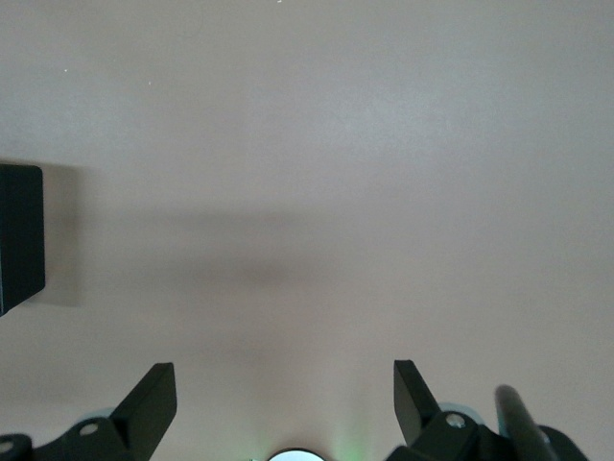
please estimate depth for the spot at <255, 258>
I need it in m. Just the number.
Answer: 0.638
What distance separates the spot at <50, 36> from the camera in m? Just the number.
Answer: 0.585
From this vantage point, how far off is the spot at <30, 46> in m? Just the number.
Answer: 0.589
The spot at <504, 44> — depth in m? Just the number.
Answer: 0.558
Estimate the distance that separates the spot at <539, 236> and the spot at <30, 46>. I need it in m. Just the number.
Answer: 0.882
How much distance lies between the spot at <255, 258> and the spot at <450, 190>, point to point in m? Just the number.
Answer: 0.343
what's the real distance the spot at <504, 44> to the spot at <50, 36>
I need it in m. Just the number.
Answer: 0.708
I need to know if the spot at <450, 190> is closer than 1 metre to the camera. (Y/N)
Answer: Y
